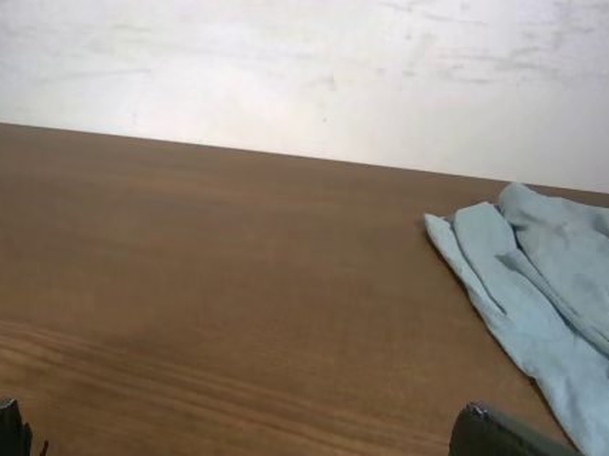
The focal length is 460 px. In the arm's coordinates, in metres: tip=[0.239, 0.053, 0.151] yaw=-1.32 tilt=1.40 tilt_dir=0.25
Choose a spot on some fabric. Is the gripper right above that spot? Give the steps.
Fabric: at (576, 271)
Going straight down, the gripper lands: below the picture
Error right in the picture ~ 0.281 m
Error up in the picture ~ 0.250 m
Picture right, in the arm's axes = (cos(yaw), sin(yaw)) = (cos(-1.32), sin(-1.32)) = (0.248, -0.969)
Picture up, in the arm's axes = (-sin(yaw), cos(yaw)) = (0.969, 0.248)
Move = error right * picture right + error up * picture up = 0.281 * (0.248, -0.969) + 0.250 * (0.969, 0.248) = (0.312, -0.210) m
Target = tip + move = (0.239, 0.053) + (0.312, -0.210) = (0.551, -0.157) m
Distance to move = sqrt(0.312**2 + (-0.210)**2) = 0.376 m
Lined up (within 0.02 m)? 0.376 >= 0.02, so no
